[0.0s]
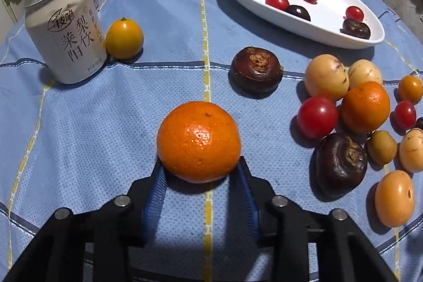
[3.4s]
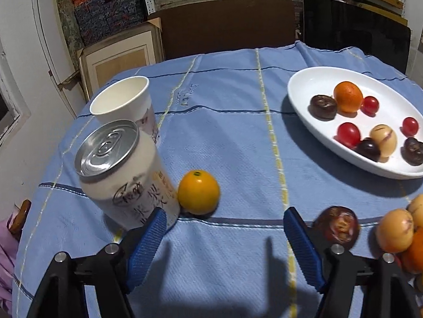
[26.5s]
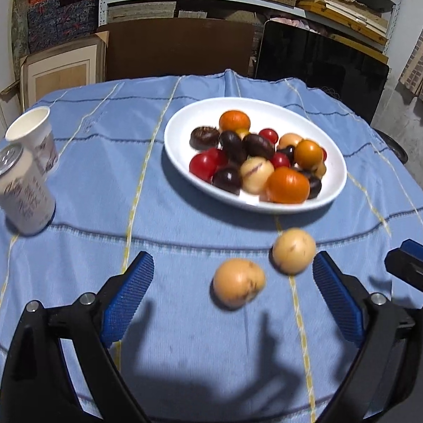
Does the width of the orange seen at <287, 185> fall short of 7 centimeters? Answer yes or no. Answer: yes
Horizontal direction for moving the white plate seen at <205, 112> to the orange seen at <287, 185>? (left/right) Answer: right
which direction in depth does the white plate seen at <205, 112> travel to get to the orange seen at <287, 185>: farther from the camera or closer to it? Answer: closer
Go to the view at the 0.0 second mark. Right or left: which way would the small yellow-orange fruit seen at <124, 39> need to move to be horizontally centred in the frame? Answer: right
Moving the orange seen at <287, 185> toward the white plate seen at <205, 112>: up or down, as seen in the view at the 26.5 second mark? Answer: up
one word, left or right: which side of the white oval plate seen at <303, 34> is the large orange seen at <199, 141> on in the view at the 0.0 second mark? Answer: left
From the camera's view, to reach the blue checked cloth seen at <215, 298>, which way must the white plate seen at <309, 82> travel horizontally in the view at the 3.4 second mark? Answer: left
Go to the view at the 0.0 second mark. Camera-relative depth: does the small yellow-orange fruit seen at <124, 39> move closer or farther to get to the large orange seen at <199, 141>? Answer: closer
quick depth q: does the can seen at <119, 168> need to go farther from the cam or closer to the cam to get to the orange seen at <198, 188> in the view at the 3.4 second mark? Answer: farther
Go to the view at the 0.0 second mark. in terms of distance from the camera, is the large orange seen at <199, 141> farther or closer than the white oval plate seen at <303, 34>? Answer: closer
